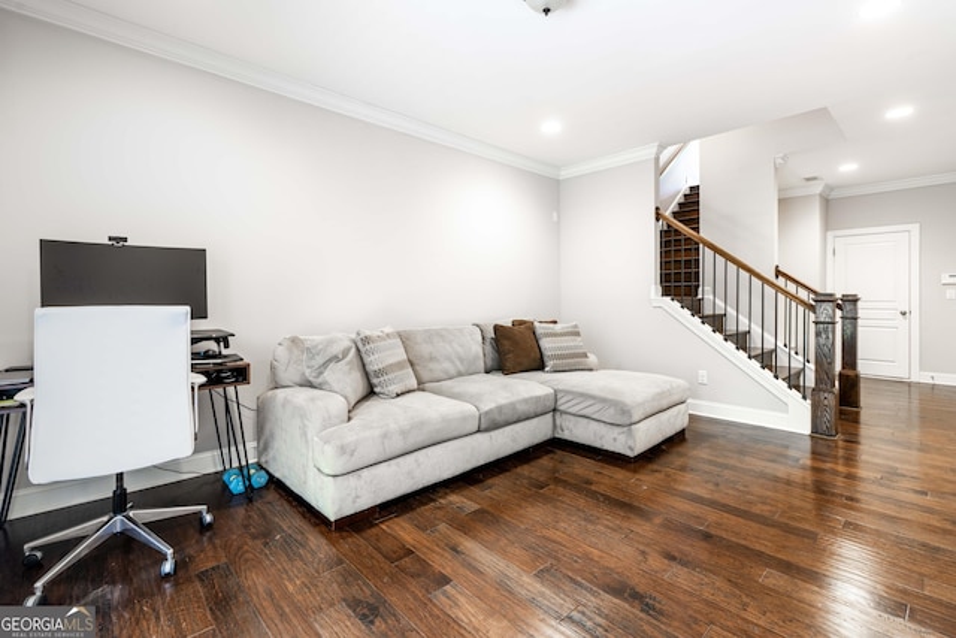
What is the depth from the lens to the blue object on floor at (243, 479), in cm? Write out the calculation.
Edge pixels: (223, 483), (267, 472)
True size across the view ~ 25.9 cm
Size in the image = sqrt((267 - 223)**2 + (483 - 472)**2) = 45 px
Focal length ~ 460 px
Depth = focal length * true size / size in the image = 460 * 25.9 / 45 = 264.8 cm
